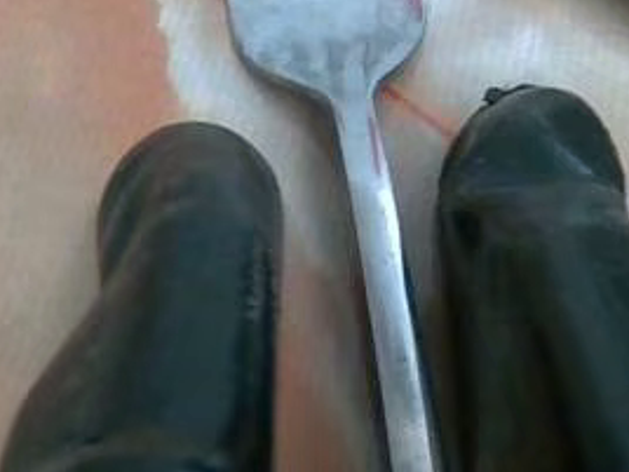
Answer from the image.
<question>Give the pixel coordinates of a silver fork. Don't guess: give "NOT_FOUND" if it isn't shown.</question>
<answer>(322, 8)</answer>
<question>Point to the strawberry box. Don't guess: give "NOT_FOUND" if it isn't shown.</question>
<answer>NOT_FOUND</answer>
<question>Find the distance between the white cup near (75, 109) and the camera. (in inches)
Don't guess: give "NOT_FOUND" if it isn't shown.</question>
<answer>NOT_FOUND</answer>
